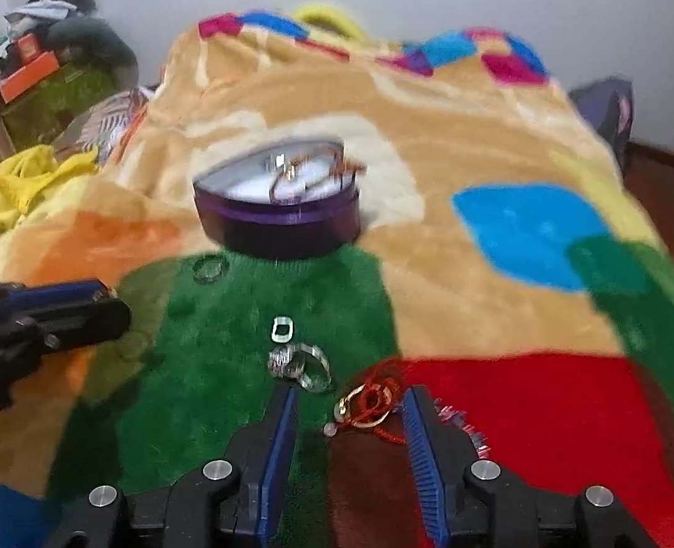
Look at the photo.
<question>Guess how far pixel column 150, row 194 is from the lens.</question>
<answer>0.283 m</answer>
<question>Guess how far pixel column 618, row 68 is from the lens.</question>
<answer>1.075 m</answer>
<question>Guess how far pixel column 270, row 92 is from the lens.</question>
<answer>0.358 m</answer>
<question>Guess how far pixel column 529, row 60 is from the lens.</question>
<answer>0.581 m</answer>
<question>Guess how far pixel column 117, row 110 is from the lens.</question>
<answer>0.953 m</answer>
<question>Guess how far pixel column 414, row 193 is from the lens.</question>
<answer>0.242 m</answer>
